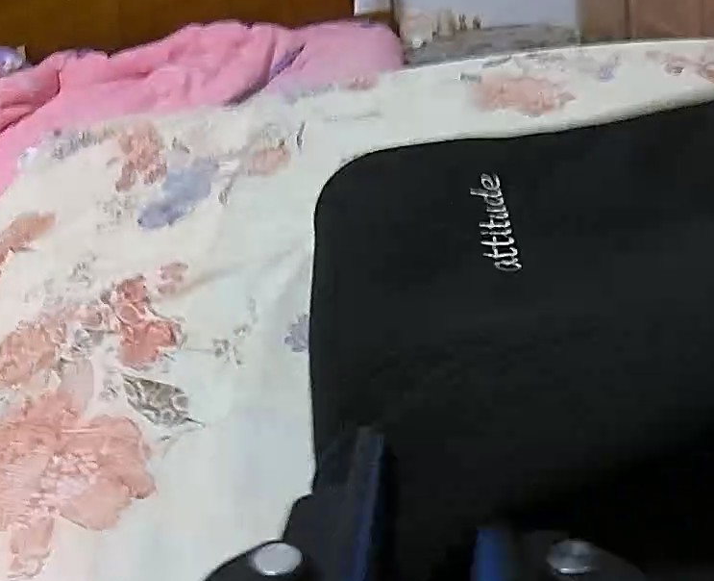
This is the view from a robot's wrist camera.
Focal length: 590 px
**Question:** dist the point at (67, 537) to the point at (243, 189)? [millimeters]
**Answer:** It's about 269 millimeters.

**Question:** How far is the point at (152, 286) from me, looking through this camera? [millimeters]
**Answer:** The depth is 321 millimeters.

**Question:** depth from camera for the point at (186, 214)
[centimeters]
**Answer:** About 39.8 centimeters.

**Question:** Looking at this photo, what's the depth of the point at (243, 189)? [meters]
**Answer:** Maybe 0.402 meters.

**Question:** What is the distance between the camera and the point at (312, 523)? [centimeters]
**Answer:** The depth is 8.7 centimeters.

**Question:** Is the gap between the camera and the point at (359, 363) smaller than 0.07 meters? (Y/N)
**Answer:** N.

